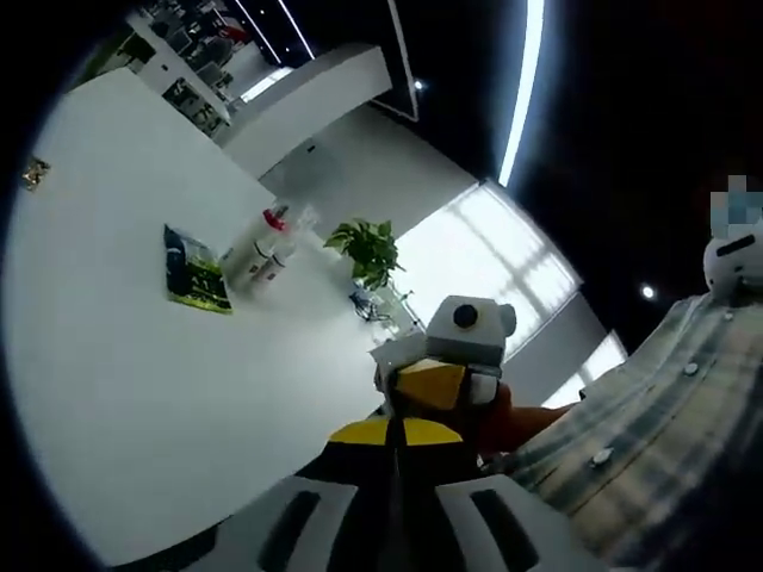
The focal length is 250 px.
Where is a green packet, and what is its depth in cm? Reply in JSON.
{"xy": [194, 274], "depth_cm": 27.4}
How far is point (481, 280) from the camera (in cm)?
259.6
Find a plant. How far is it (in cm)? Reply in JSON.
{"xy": [366, 241], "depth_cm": 116.4}
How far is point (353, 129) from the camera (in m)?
3.127
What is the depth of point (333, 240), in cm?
129.9
